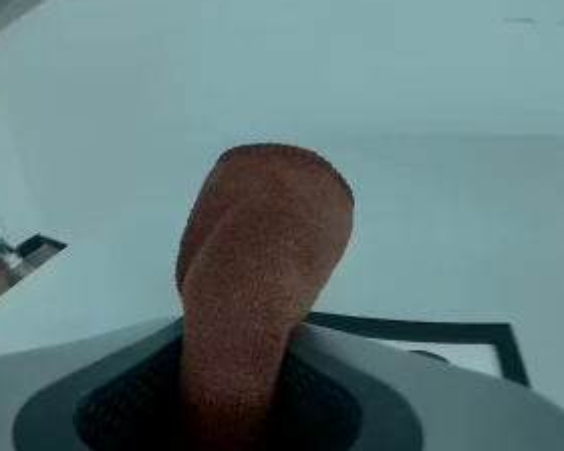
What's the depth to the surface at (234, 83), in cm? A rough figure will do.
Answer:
Approximately 71 centimetres.
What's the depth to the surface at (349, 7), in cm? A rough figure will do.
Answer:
Approximately 54 centimetres.
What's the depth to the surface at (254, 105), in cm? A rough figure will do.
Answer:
Approximately 72 centimetres.
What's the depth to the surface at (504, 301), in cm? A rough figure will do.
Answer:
Approximately 26 centimetres.
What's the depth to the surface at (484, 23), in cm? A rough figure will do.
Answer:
Approximately 49 centimetres.
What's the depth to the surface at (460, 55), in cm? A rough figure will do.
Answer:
Approximately 54 centimetres.
